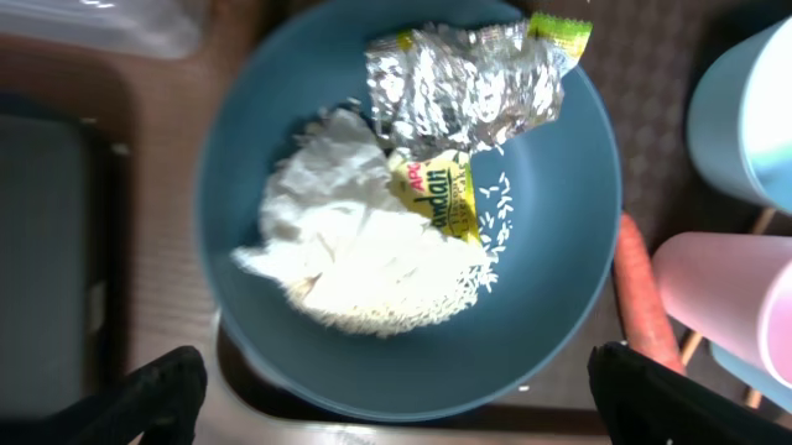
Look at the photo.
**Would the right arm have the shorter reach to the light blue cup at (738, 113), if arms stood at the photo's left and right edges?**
Yes

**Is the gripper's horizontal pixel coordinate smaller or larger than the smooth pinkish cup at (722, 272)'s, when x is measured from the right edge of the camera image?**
Larger

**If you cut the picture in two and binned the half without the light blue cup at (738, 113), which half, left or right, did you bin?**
Left

